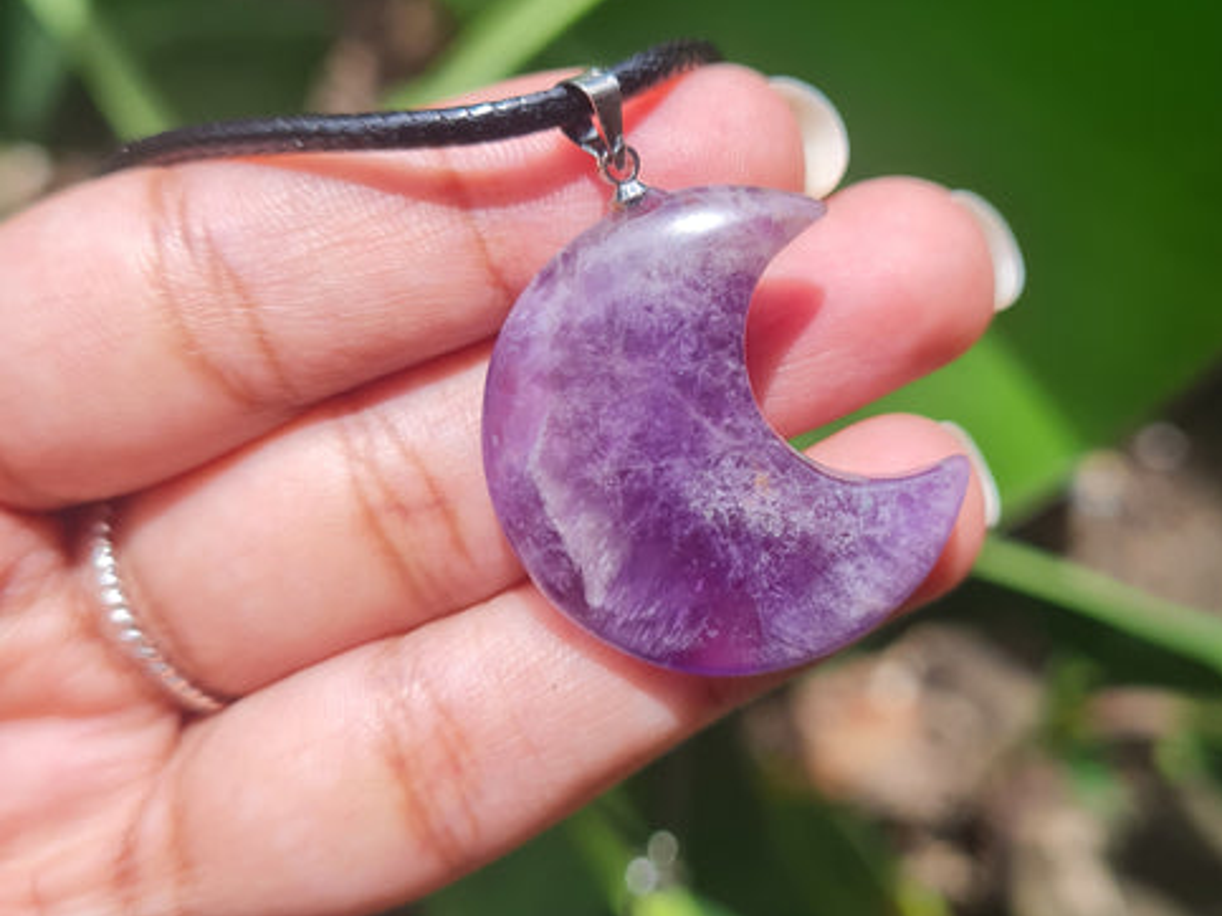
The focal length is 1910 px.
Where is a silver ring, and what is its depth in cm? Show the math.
Position in the image: (132, 628)
Edge pixels: (89, 527), (188, 712)
Size in the image = √((188 − 89)² + (712 − 527)²) = 210 px
Actual size ≈ 1.3 cm
Distance = focal length × actual size ÷ size in the image = 1910 × 1.3 ÷ 210 = 11.8 cm
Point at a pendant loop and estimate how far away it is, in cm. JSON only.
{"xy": [608, 135], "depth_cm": 11.3}
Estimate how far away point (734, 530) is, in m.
0.113
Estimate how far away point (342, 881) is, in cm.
11.9
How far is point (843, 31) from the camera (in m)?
0.121
